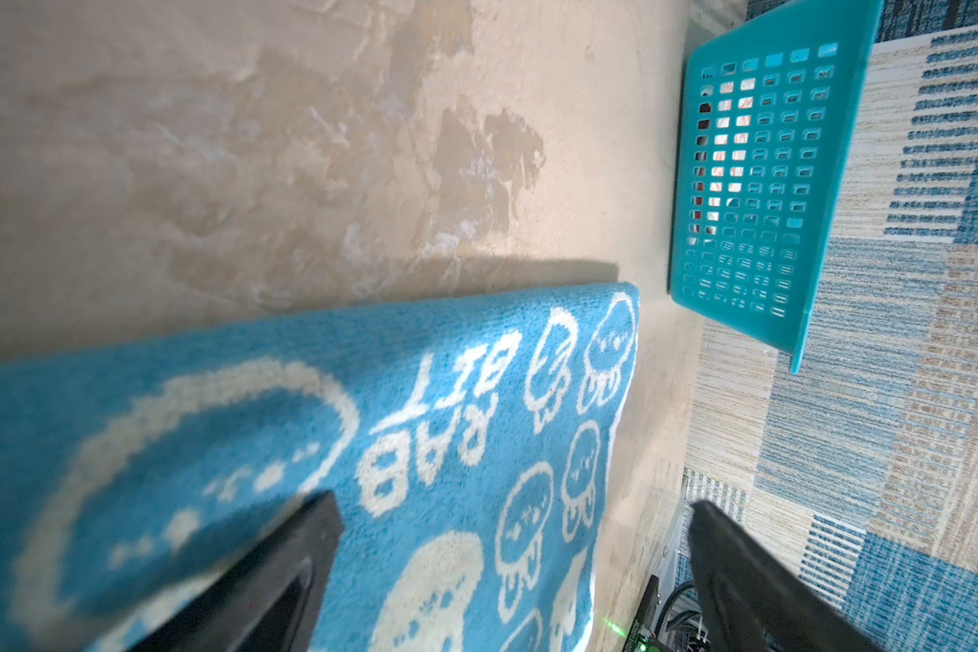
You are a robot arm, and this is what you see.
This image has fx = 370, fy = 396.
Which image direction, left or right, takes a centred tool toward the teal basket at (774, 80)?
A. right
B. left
A
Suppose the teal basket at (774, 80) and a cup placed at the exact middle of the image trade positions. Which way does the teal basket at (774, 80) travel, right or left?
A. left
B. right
A
